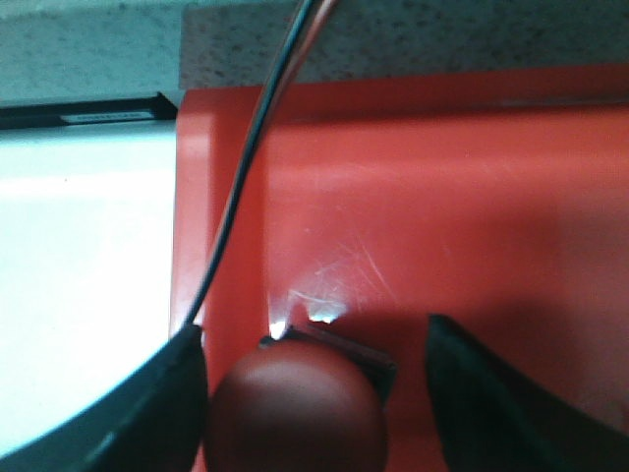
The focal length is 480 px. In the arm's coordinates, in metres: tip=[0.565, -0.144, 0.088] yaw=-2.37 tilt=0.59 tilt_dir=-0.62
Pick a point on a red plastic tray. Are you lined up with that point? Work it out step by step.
Red plastic tray: pixel (405, 199)
Where the gripper would land: (323, 357)
Gap right in the image ~ 0.025 m
Gap up in the image ~ 0.053 m
Image right, in the arm's axes = (cos(yaw), sin(yaw)) = (cos(-2.37), sin(-2.37)) = (-0.717, -0.697)
Image up, in the arm's axes = (-sin(yaw), cos(yaw)) = (0.697, -0.717)
Move = gap right * image right + gap up * image up = 0.025 * (-0.717, -0.697) + 0.053 * (0.697, -0.717) = (0.019, -0.055) m
Target = tip + move = (0.565, -0.144) + (0.019, -0.055) = (0.584, -0.199) m
Length of the move = sqrt(0.019**2 + (-0.055)**2) = 0.058 m
Lined up (within 0.02 m)? 0.058 >= 0.02, so no
